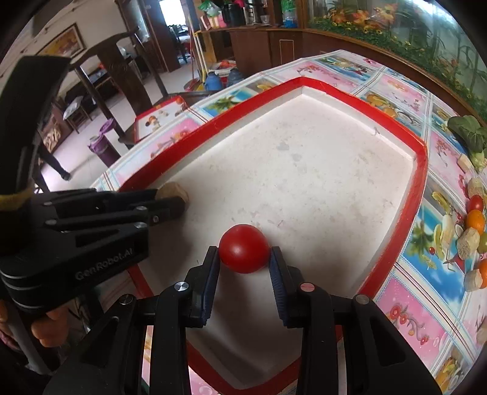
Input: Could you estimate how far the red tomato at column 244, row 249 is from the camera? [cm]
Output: around 10.2 centimetres
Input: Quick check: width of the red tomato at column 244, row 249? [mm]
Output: around 29 millimetres
